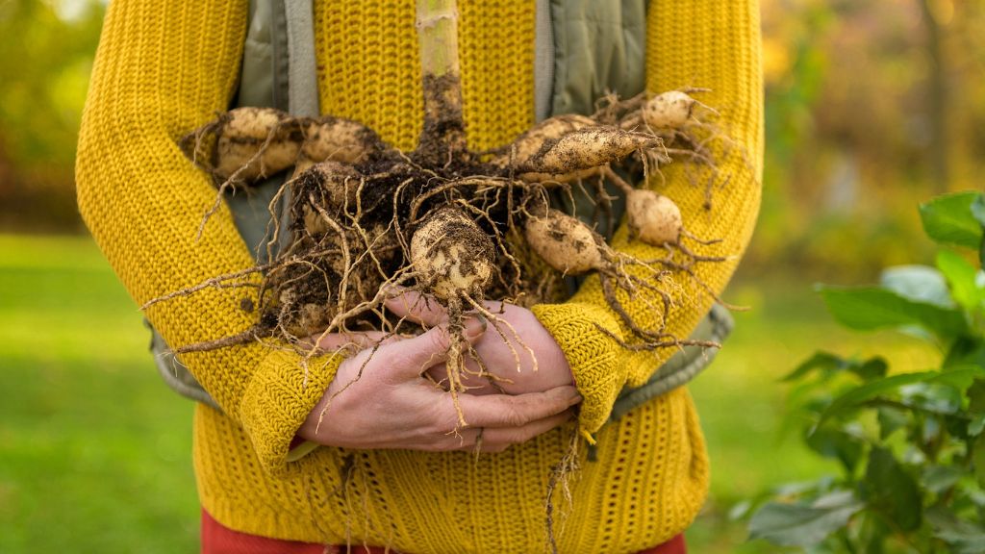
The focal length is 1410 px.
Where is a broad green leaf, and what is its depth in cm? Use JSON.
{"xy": [891, 312], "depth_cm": 124.7}
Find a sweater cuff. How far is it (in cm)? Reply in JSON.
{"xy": [587, 357], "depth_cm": 93.8}
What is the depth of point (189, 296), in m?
0.991
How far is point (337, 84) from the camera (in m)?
1.071
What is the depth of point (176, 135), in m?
1.045
